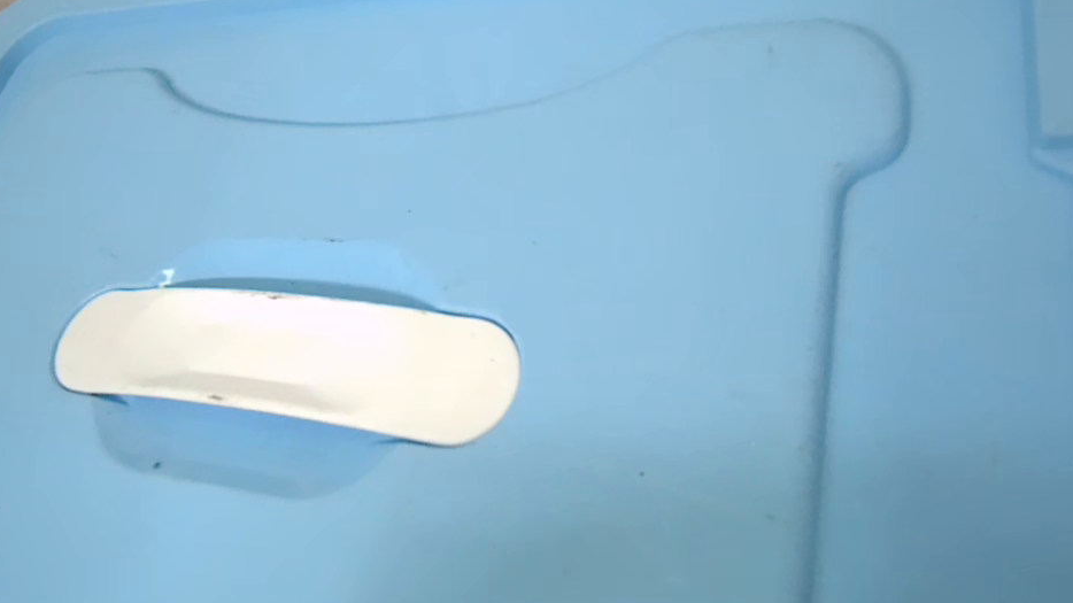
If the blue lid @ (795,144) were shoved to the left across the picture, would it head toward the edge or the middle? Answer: the middle
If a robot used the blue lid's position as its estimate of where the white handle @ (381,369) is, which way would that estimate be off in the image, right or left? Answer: right
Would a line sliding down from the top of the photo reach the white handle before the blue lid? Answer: no
